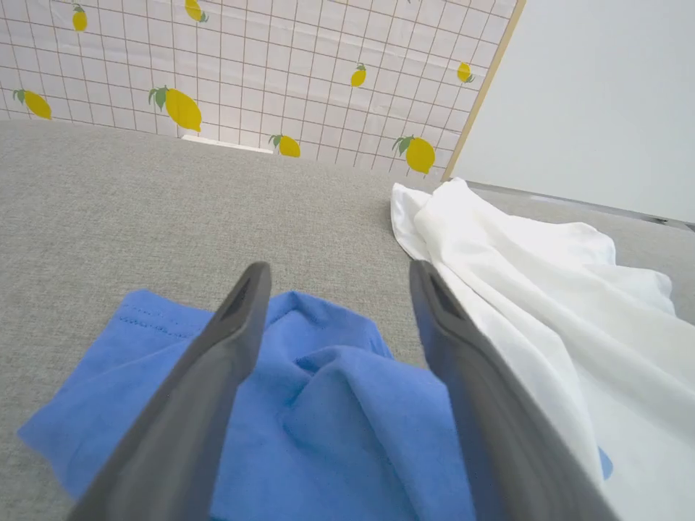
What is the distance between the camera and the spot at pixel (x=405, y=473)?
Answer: 12 centimetres
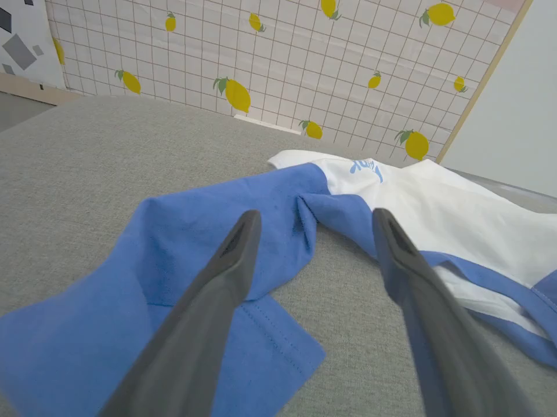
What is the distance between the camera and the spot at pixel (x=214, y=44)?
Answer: 79 centimetres
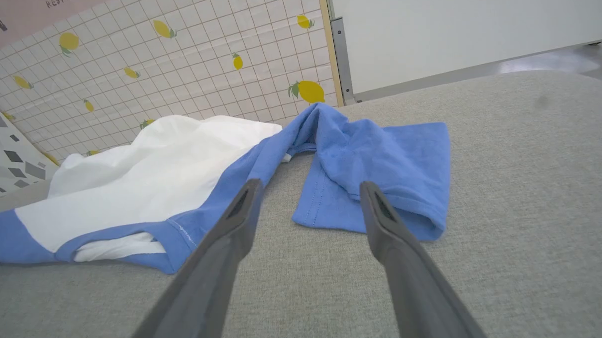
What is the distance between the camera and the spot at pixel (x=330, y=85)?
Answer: 82 centimetres
